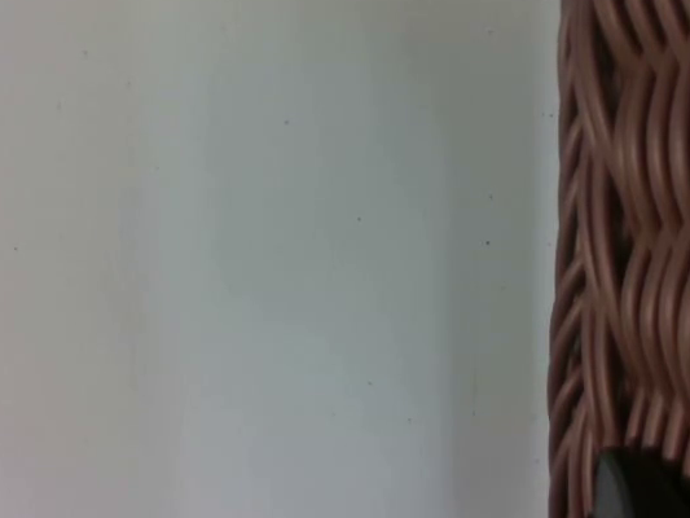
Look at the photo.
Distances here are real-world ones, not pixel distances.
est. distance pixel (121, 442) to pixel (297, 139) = 11 centimetres
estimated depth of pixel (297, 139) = 26 centimetres
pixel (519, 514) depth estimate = 31 centimetres
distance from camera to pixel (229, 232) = 25 centimetres
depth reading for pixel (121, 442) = 24 centimetres
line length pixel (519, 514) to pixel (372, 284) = 12 centimetres
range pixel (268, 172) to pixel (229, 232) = 2 centimetres
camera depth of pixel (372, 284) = 28 centimetres
